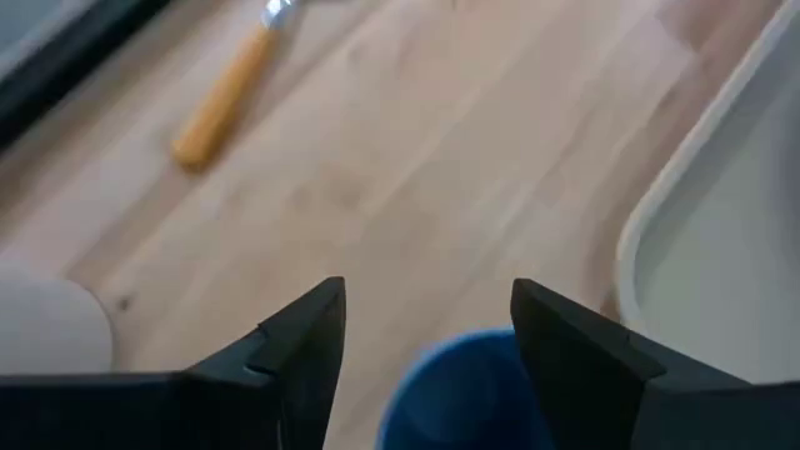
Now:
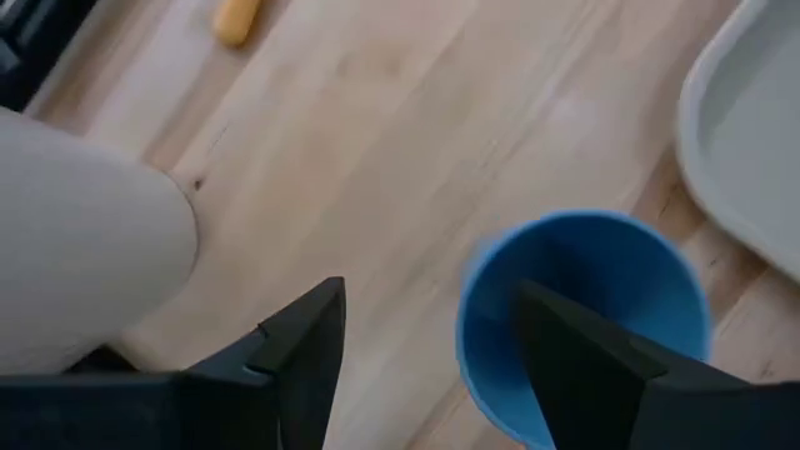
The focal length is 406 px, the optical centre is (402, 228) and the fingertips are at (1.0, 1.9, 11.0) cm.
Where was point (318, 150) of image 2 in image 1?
[265, 274]
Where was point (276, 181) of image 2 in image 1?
[214, 304]
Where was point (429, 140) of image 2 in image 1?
[383, 272]
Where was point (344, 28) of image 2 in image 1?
[307, 156]
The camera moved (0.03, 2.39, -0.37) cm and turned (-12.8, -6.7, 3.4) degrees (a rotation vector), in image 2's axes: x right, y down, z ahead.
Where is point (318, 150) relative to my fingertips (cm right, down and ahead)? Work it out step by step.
Same point in image 1: (265, 274)
Lens distortion: small
Without the rotation = (265, 274) rotated by (12.8, 6.7, -3.4) degrees = (317, 189)
Parallax in y = 189 - 150 = 39 px
Pixels from centre = 189 - 228 = -39 px
Depth = (focal length * move down - pixels from centre * move ahead) / parallax = (406 * 2.39 - (-39) * (-0.37)) / 39 = (970.34 - 14.43) / 39 = 955.91 / 39 = 24.5 cm
Right of the camera = (x - centre x) * depth / focal length = (318 - 402) * 24.5 / 406 = -5.1 cm
Down from the camera = (y - centre y) * depth / focal length = (150 - 228) * 24.5 / 406 = -4.7 cm
Offset = (right, down, depth) - fingertips = (-5.1, -4.7, 24.5) - (1.0, 1.9, 11.0) = (-6.1, -6.6, 13.5) cm
Would the fingertips close on that exact spot? no
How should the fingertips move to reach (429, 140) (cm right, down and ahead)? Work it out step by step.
Same point in image 1: (383, 272)
Lens distortion: small
Without the rotation = (383, 272) rotated by (12.8, 6.7, -3.4) degrees = (431, 180)
Parallax in y = 180 - 140 = 40 px
Pixels from centre = 180 - 228 = -48 px
Depth = (focal length * move down - pixels from centre * move ahead) / parallax = (406 * 2.39 - (-48) * (-0.37)) / 40 = (970.34 - 17.76) / 40 = 952.58 / 40 = 23.8 cm
Right of the camera = (x - centre x) * depth / focal length = (429 - 402) * 23.8 / 406 = 1.6 cm
Down from the camera = (y - centre y) * depth / focal length = (140 - 228) * 23.8 / 406 = -5.2 cm
Offset = (right, down, depth) - fingertips = (1.6, -5.2, 23.8) - (1.0, 1.9, 11.0) = (0.6, -7.1, 12.8) cm
Would the fingertips close on that exact spot? no
